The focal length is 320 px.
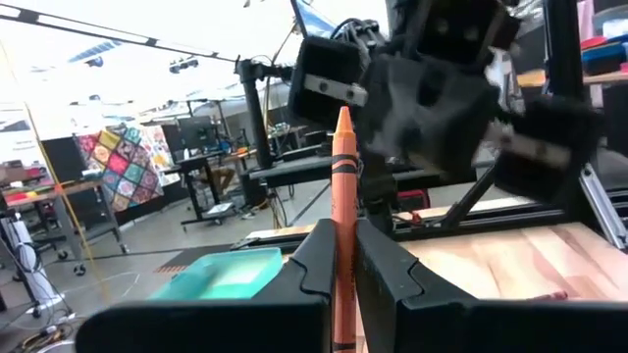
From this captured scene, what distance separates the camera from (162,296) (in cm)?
55.2

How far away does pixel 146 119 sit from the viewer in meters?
5.24

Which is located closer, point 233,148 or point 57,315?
point 57,315

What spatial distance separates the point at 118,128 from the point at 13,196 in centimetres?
225.4

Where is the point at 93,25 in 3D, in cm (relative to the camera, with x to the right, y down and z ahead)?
(-286.3, -197.0, 403.1)

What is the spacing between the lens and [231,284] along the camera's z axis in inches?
25.34

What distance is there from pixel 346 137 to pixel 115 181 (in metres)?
5.87

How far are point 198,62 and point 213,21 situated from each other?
0.87 metres

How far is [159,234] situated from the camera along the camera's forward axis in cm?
441.5

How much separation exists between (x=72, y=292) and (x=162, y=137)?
301.4 centimetres

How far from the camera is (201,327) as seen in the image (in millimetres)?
35

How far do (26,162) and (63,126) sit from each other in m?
0.66

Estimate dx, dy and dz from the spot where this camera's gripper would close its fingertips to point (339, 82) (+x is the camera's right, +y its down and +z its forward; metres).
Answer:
(0.005, -0.085, 0.108)

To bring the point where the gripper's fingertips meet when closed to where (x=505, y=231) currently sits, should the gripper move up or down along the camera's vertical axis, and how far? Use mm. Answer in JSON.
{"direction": "down", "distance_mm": 80}

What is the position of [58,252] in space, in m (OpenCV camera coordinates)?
(-3.349, 0.948, 4.071)

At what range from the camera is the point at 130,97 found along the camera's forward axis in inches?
199.33

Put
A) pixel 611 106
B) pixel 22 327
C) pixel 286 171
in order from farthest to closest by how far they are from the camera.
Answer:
pixel 611 106, pixel 22 327, pixel 286 171

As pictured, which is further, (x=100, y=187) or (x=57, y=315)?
(x=100, y=187)

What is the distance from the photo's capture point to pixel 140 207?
5.29 meters

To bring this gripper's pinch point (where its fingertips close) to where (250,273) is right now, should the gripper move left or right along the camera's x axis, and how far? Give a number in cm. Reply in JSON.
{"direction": "left", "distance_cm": 14.3}

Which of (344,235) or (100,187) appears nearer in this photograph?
(344,235)

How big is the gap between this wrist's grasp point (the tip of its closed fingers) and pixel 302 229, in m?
0.75

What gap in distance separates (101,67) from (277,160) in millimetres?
4870

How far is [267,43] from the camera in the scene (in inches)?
174.66

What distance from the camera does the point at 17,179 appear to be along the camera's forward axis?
12.173ft

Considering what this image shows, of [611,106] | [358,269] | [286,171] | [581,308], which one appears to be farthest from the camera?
[611,106]

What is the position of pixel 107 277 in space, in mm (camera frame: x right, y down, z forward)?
(-2205, 1028, 3313)
